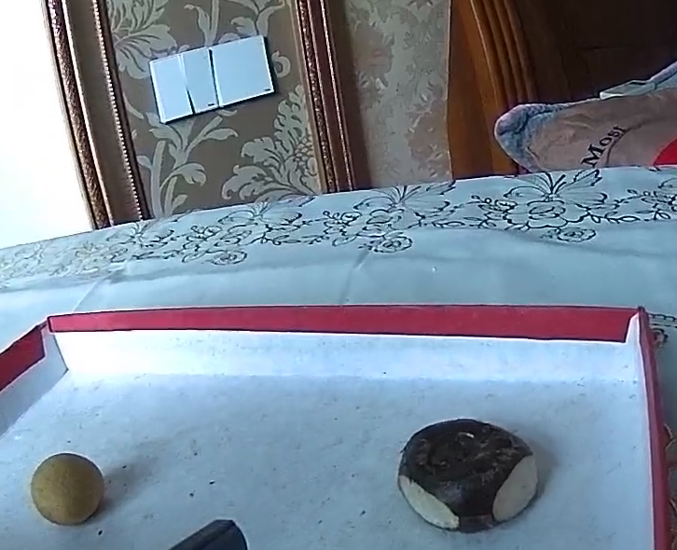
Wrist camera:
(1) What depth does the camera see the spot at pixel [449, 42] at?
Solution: 121.2 centimetres
